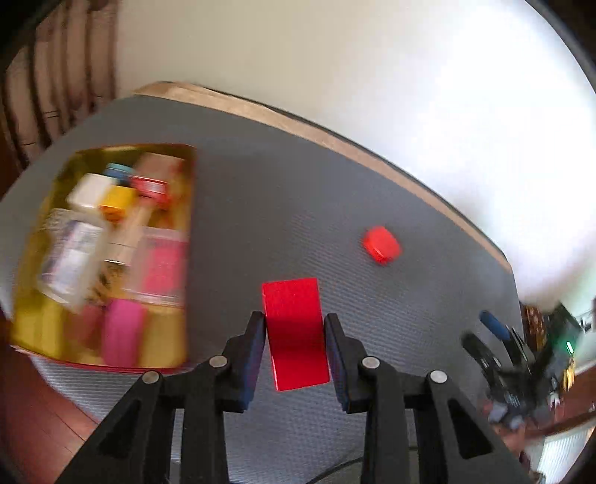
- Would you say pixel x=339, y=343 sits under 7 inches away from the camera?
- Yes
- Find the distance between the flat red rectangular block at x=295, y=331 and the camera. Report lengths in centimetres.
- 11.2 centimetres
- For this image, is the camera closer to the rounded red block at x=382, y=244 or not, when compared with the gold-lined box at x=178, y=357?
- No
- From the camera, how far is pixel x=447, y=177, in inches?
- 17.9 inches
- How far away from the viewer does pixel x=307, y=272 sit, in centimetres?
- 25.1 centimetres
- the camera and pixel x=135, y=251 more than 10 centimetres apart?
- Yes
